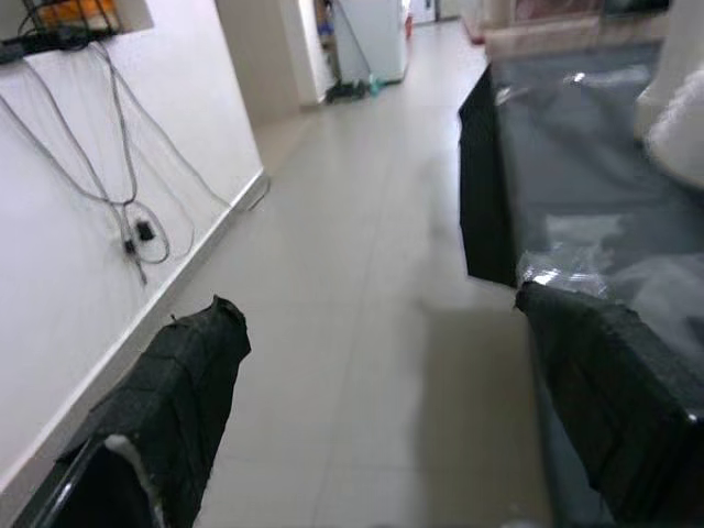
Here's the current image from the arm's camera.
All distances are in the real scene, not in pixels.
Question: How far is the spot at 614,182 away from the spot at 623,342?
Answer: The actual distance between the spot at 614,182 and the spot at 623,342 is close to 28.9cm.

Question: Please tell me the depth of the spot at 134,276 as seen from the camera.
Answer: The depth of the spot at 134,276 is 138.4cm.

Question: Which object has the greater depth, the spot at 623,342 or the spot at 58,102?
Answer: Between the spot at 623,342 and the spot at 58,102, the one lying at greater depth is the spot at 58,102.

Question: So how far is the spot at 35,116 from the spot at 587,72?
Answer: In the real scene, the spot at 35,116 and the spot at 587,72 are separated by 118.3cm, point to point.

Question: Say the depth of the spot at 614,182.
Answer: The spot at 614,182 sits 31.3cm from the camera.

